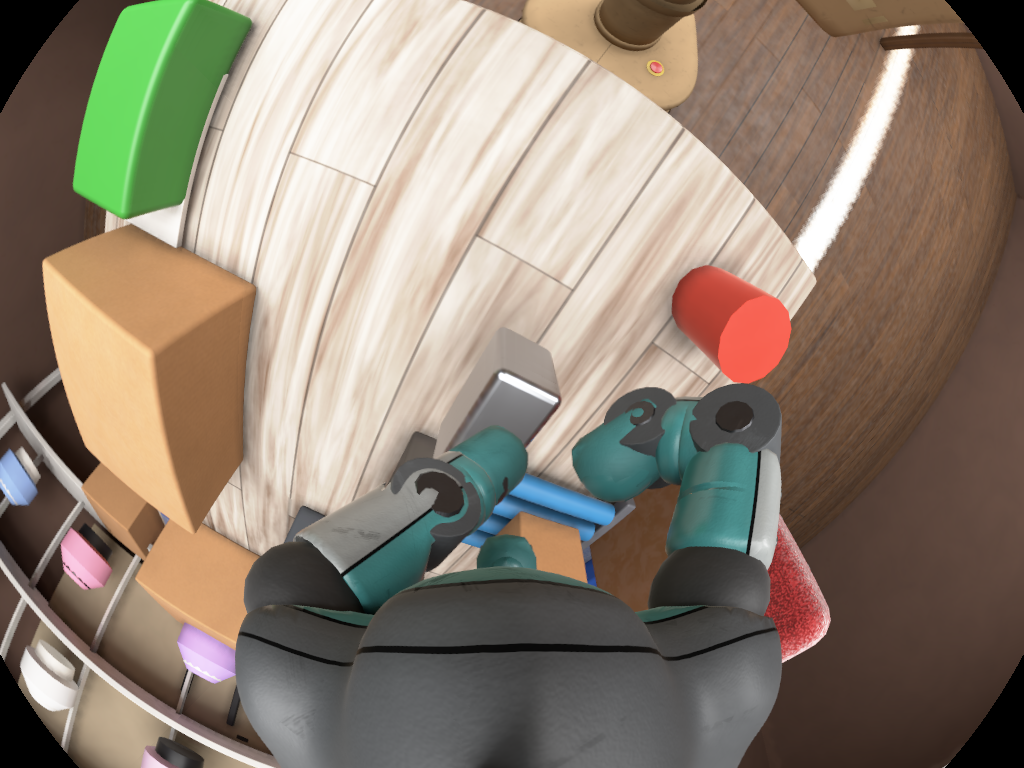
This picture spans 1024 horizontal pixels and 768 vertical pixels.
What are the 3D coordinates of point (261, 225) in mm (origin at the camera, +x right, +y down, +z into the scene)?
(-346, -219, 360)

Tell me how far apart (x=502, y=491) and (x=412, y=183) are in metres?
0.386

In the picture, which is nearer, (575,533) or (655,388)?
(655,388)

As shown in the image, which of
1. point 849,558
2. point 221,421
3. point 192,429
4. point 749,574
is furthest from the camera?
point 849,558

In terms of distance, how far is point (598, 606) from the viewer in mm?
29

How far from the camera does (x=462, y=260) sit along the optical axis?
40.5cm

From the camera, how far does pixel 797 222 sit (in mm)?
961

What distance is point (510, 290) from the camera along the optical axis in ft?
1.401

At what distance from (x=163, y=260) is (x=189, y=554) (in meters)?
0.938

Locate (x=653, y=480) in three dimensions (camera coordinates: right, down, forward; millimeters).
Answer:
(38, 26, 86)

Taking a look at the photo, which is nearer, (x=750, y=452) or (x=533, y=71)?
(x=750, y=452)

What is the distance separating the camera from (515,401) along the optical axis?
26.1 cm

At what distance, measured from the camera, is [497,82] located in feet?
0.951

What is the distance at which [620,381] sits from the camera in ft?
1.637

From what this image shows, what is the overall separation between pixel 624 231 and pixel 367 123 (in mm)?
341

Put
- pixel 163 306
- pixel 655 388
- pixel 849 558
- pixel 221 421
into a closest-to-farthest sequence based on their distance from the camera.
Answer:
pixel 655 388 < pixel 163 306 < pixel 221 421 < pixel 849 558

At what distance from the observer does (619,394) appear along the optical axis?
1.677ft

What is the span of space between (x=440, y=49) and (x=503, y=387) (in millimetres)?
393

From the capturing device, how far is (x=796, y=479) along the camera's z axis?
5.824 ft

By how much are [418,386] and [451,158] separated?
0.315m

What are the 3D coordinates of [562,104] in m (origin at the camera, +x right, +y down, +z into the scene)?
(0.057, -0.317, 0.304)

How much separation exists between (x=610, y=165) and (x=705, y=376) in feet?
1.136

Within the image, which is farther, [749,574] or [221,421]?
[221,421]
